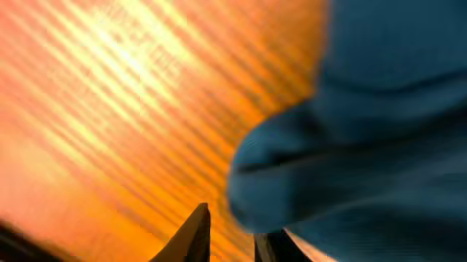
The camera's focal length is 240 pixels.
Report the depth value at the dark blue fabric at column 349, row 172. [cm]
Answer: 7.8
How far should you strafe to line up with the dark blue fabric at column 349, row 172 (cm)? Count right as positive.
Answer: +3.9
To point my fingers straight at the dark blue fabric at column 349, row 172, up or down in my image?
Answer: up
